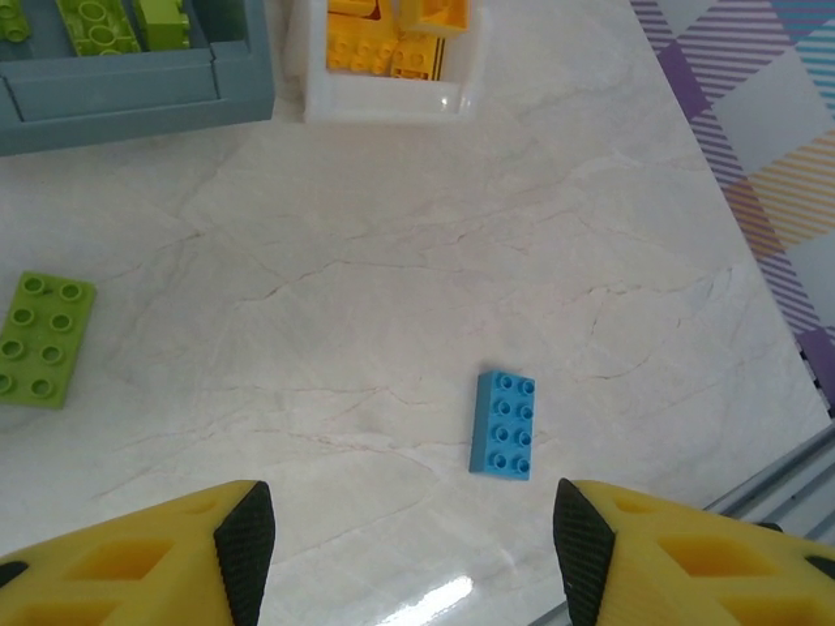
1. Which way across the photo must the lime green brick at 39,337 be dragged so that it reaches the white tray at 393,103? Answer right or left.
Right.
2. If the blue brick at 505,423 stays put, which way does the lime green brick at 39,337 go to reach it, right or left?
Right.
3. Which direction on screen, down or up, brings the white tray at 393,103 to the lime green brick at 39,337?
Down.
